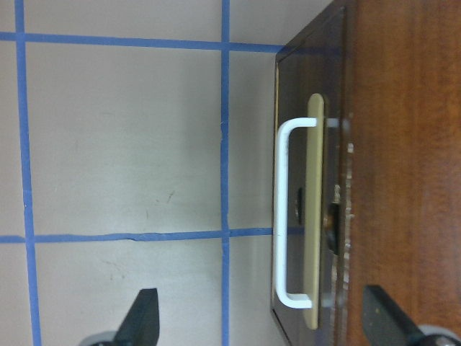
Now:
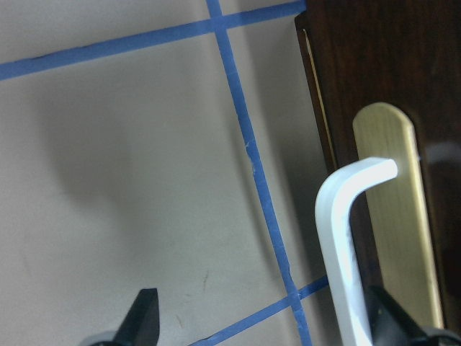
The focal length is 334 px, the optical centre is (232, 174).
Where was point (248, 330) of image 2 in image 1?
[187, 241]
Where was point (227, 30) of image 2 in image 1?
[230, 51]
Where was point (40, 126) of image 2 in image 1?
[109, 74]
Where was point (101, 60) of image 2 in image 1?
[152, 49]
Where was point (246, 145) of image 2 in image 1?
[221, 122]
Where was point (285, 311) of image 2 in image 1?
[216, 240]
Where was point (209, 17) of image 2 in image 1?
[220, 41]
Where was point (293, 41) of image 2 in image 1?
[271, 68]
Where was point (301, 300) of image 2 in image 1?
[229, 238]
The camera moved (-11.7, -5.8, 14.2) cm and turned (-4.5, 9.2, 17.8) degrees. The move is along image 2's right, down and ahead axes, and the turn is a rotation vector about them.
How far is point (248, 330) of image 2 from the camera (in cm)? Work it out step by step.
Same point in image 1: (187, 241)
Lens distortion: small
Corrected for the turn = (187, 241) rotated by (4.5, -9.2, -17.8) degrees = (152, 235)
Parallax in x = 152 − 248 = -96 px
Pixels from centre = 152 − 232 = -80 px
Depth = (focal length × move right − pixels from centre × move ahead) / parallax = (334 × (-11.7) − (-80) × 14.2) / (-96) = (-3907.8 − (-1136)) / (-96) = -2771.8 / (-96) = 28.9 cm
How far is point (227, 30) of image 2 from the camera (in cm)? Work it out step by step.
Same point in image 1: (230, 51)
Lens distortion: small
Corrected for the turn = (230, 51) rotated by (4.5, -9.2, -17.8) degrees = (132, 33)
Parallax in x = 132 − 227 = -95 px
Pixels from centre = 132 − 232 = -100 px
Depth = (focal length × move right − pixels from centre × move ahead) / parallax = (334 × (-11.7) − (-100) × 14.2) / (-95) = (-3907.8 − (-1420)) / (-95) = -2487.8 / (-95) = 26.2 cm
